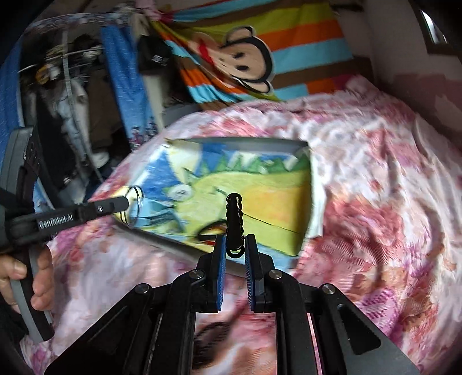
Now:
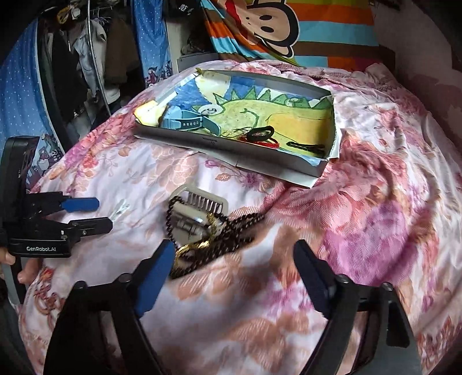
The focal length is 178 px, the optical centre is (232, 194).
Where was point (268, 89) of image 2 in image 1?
[240, 154]
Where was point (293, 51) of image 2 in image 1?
[272, 86]
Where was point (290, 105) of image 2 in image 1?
[264, 172]
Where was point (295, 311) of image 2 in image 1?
out of view
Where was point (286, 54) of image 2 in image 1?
[265, 91]
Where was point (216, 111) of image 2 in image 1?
[185, 194]
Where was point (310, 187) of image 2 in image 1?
hidden
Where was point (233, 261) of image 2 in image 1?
out of view
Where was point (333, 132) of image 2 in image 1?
[310, 206]
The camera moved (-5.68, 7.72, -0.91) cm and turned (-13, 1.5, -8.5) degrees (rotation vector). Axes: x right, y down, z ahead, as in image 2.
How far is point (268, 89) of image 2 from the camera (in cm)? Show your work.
In image 1: (240, 154)
Lens distortion: too large to triangulate
Depth ≈ 34.8 cm
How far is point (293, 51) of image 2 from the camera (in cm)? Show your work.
In image 1: (272, 86)
Lens distortion: too large to triangulate
Depth ≈ 102.2 cm
